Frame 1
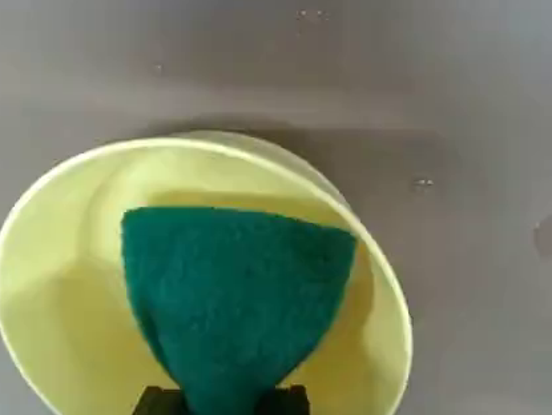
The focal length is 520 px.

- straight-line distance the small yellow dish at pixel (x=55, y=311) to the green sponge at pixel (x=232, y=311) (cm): 7.2
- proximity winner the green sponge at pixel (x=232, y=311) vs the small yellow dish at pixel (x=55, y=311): green sponge
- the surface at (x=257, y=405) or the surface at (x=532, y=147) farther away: surface at (x=532, y=147)
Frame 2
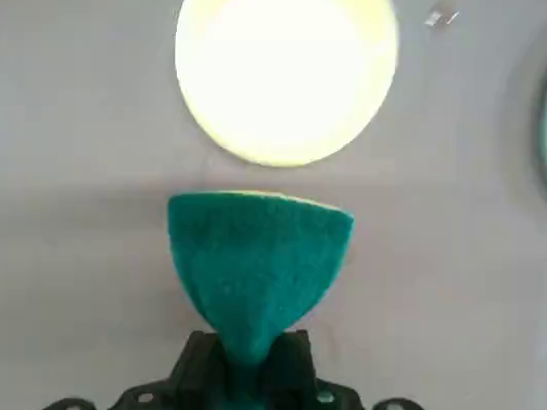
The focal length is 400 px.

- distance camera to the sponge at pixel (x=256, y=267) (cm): 12.2
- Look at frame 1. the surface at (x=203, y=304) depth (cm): 12.4
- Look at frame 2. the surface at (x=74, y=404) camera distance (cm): 9.5
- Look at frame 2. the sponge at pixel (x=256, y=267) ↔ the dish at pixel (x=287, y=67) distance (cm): 17.8
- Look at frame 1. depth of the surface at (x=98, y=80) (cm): 16.3
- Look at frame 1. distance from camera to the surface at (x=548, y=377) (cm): 18.5
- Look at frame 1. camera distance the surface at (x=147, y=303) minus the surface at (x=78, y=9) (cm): -2.9
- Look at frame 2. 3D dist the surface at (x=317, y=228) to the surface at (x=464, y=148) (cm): 20.7
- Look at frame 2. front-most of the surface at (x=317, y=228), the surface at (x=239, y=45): surface at (x=317, y=228)
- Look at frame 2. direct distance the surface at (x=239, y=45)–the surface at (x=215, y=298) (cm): 18.6
